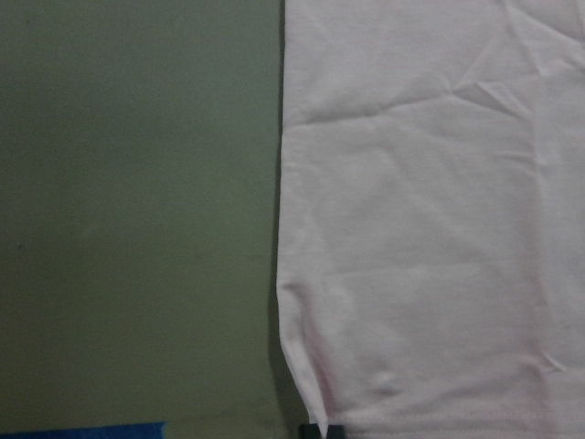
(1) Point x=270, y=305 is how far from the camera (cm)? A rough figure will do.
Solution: 16 cm
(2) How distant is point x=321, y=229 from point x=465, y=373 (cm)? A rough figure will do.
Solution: 8 cm
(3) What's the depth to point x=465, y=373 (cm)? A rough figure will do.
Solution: 16 cm
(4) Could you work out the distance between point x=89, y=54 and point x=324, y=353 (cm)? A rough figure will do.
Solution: 15 cm
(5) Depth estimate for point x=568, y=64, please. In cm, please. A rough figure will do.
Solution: 18 cm
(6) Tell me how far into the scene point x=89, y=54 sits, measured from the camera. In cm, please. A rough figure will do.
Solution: 17 cm
